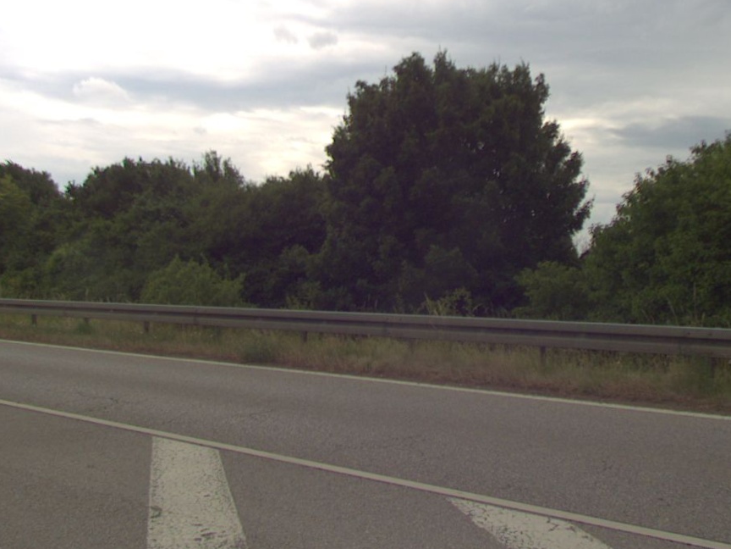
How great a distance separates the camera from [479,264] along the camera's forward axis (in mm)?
23891

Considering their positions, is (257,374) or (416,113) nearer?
(257,374)

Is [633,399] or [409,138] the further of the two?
[409,138]

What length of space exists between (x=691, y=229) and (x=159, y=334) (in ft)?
30.0

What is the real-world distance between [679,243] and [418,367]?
5.44 meters

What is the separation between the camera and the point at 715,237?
13421 mm

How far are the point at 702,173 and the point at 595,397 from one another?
24.0 ft

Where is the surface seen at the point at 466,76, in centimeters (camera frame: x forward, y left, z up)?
(2415, -289, 549)

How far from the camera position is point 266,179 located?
114 feet

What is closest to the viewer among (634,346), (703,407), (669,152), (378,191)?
(703,407)

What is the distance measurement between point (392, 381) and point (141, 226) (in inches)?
1064

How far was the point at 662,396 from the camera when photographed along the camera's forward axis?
28.4ft

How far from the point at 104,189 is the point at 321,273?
59.4 feet

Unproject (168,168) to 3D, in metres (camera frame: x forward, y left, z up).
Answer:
(37.74, 8.92, 4.67)

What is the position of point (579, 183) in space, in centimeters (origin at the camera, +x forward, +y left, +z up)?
(2662, -668, 277)

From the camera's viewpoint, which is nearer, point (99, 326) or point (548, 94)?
point (99, 326)

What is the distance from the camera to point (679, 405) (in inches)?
335

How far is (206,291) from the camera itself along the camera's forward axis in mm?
17137

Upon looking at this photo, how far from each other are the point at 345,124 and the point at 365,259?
419 centimetres

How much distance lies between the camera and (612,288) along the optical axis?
14572mm

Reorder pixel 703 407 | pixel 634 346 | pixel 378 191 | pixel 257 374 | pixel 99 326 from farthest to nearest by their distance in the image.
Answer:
pixel 378 191, pixel 99 326, pixel 257 374, pixel 634 346, pixel 703 407

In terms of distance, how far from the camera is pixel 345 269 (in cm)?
2521

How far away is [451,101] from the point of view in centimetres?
2408
